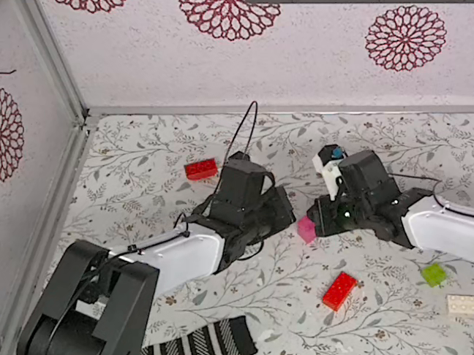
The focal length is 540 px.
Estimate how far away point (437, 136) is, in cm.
119.3
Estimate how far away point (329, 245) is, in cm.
101.7
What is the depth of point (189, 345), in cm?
88.8
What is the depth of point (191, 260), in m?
0.64
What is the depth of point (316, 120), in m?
1.23
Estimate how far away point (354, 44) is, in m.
1.16
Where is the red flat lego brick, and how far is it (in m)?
(344, 285), 0.946 m
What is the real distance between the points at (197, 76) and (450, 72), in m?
0.57
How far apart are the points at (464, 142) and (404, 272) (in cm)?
35.3
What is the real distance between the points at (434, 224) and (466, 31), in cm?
60.1
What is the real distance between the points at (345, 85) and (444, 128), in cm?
24.2
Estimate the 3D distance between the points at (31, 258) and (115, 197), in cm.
19.2
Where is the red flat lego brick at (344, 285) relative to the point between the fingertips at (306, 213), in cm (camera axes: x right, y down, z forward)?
6.7, 12.2, -3.6
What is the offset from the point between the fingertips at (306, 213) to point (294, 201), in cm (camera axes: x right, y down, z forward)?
-2.4, -1.4, 9.8
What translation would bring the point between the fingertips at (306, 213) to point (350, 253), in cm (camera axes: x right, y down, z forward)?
8.1, 7.7, 2.8
